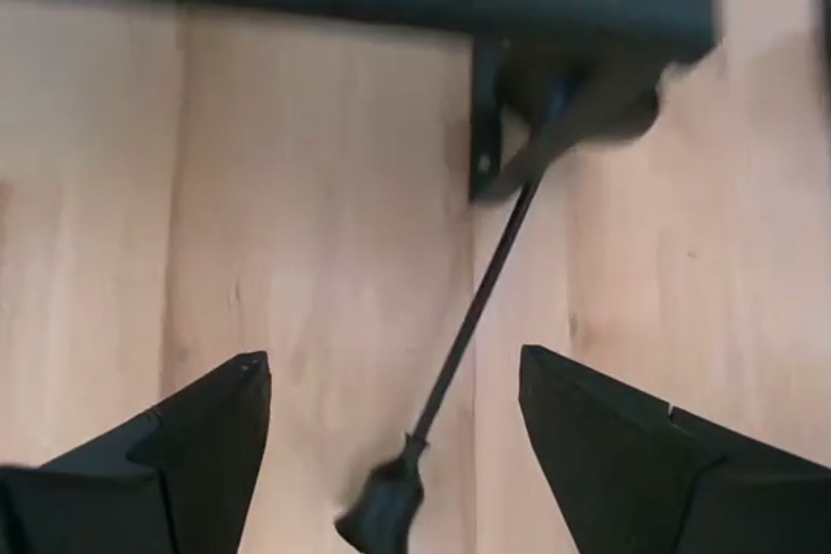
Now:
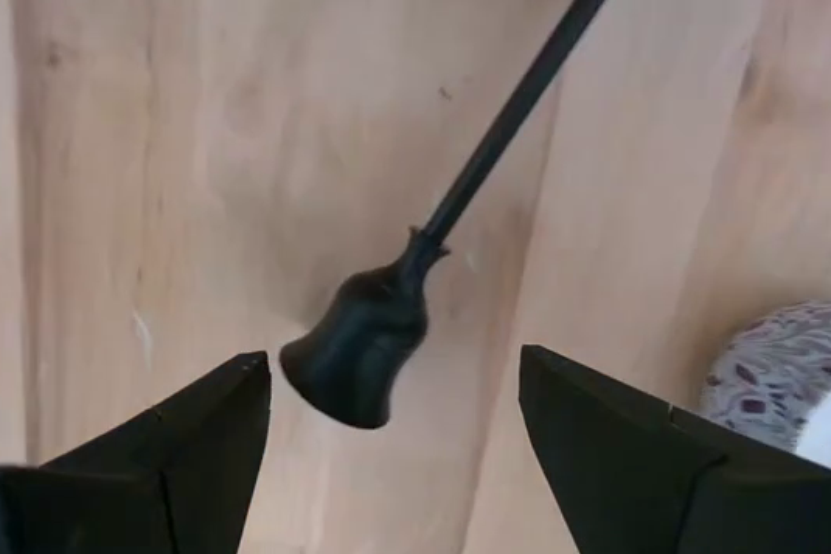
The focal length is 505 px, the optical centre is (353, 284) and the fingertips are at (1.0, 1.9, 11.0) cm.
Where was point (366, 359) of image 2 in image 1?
[391, 516]
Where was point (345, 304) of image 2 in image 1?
[373, 485]
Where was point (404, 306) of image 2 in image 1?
[408, 484]
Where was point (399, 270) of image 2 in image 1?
[404, 458]
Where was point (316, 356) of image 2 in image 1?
[359, 517]
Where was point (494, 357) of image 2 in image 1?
[468, 514]
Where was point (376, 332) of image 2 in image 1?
[395, 498]
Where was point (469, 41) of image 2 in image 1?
[418, 319]
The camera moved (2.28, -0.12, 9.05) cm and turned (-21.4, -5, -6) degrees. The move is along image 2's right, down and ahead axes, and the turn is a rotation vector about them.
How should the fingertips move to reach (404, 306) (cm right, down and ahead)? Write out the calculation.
In image 1: (408, 484)
Lens distortion: small
With the camera's turn undone = (408, 484) rotated by (21.4, 5, 6) degrees = (437, 294)
Disparity in x = 437 − 404 = 33 px
Pixels from centre = 437 − 353 = 84 px
Depth = (focal length × move right − pixels from centre × move ahead) / disparity = (505 × 2.28 − 84 × 9.05) / 33 = (1151.4 − 760.2) / 33 = 391.2 / 33 = 11.9 cm
Right of the camera = (x − centre x) × depth / focal length = (404 − 353) × 11.9 / 505 = 1.2 cm
Down from the camera = (y − centre y) × depth / focal length = (306 − 284) × 11.9 / 505 = 0.5 cm
Offset = (right, down, depth) − fingertips = (1.2, 0.5, 11.9) − (1.0, 1.9, 11.0) = (0.2, -1.4, 0.9) cm
Between the fingers? maybe
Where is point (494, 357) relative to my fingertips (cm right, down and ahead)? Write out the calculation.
In image 1: (468, 514)
Lens distortion: small
With the camera's turn undone = (468, 514) rotated by (21.4, 5, 6) degrees = (489, 326)
Disparity in y = 326 − 357 = -31 px
Pixels from centre = 326 − 284 = 42 px
Depth = (focal length × move down − pixels from centre × move ahead) / disparity = (505 × (-0.12) − 42 × 9.05) / (-31) = (-60.6 − 380.1) / (-31) = -440.7 / (-31) = 14.2 cm
Right of the camera = (x − centre x) × depth / focal length = (494 − 353) × 14.2 / 505 = 4.0 cm
Down from the camera = (y − centre y) × depth / focal length = (357 − 284) × 14.2 / 505 = 2.1 cm
Offset = (right, down, depth) − fingertips = (4.0, 2.1, 14.2) − (1.0, 1.9, 11.0) = (3.0, 0.2, 3.2) cm
Between the fingers? no
